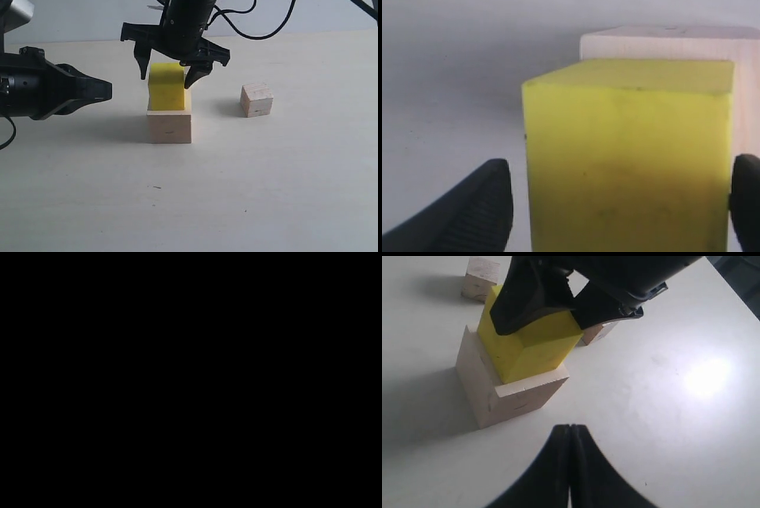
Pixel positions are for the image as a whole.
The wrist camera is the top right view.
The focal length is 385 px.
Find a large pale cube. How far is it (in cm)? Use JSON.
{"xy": [703, 57], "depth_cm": 15.4}
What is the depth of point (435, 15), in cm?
28.8
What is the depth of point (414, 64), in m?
0.30
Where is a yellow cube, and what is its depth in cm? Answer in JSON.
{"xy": [628, 171], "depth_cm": 10.7}
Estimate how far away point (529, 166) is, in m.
0.12
